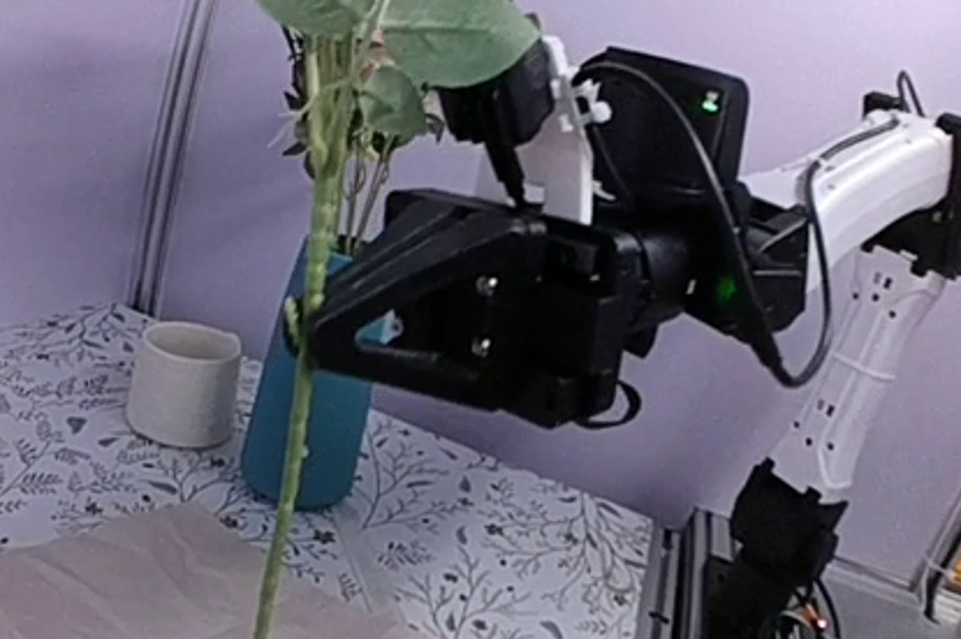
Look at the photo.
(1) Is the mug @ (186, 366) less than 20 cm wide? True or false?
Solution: True
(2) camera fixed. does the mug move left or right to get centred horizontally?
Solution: Right
